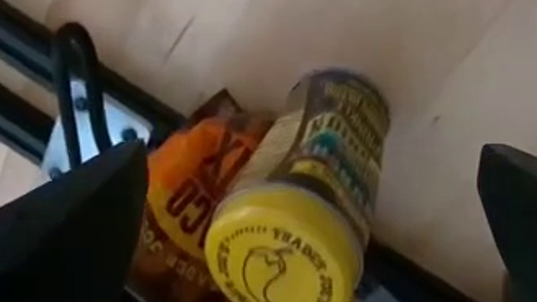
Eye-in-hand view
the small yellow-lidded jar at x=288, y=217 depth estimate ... 158 mm
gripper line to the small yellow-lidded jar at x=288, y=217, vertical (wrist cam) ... Down: 39 mm
